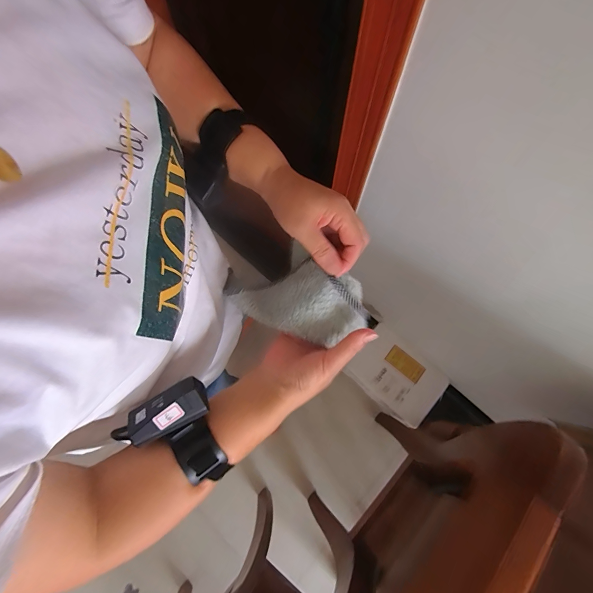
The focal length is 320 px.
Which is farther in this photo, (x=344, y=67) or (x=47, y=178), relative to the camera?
(x=344, y=67)

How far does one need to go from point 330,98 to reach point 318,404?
107.7cm

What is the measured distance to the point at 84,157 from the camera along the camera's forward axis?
0.18m

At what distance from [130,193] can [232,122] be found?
0.16 meters

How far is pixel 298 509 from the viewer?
1.12 metres

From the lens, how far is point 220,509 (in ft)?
3.87

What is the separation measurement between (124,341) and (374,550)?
29.92 inches

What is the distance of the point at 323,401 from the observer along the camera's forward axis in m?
1.30

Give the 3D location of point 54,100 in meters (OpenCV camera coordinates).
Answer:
(-0.134, -0.109, 0.176)

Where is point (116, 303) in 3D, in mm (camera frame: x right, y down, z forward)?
(-110, 4, 194)

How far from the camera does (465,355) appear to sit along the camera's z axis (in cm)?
115.7

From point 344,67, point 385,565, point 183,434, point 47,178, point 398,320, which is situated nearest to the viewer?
point 47,178

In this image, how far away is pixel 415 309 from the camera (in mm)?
1260

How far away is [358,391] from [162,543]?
2.989 feet

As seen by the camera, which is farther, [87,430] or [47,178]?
[87,430]

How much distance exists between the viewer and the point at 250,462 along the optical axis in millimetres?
1201

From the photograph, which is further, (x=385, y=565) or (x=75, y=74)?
(x=385, y=565)

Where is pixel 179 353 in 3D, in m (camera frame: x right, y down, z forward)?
(-0.120, 0.059, 0.328)

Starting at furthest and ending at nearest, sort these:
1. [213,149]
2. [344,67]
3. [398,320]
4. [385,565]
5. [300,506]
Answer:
1. [398,320]
2. [300,506]
3. [344,67]
4. [385,565]
5. [213,149]

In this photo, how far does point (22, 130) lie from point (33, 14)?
0.06m

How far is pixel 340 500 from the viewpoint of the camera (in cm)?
114.8

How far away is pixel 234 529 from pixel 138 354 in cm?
123.1

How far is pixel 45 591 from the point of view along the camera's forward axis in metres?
0.23
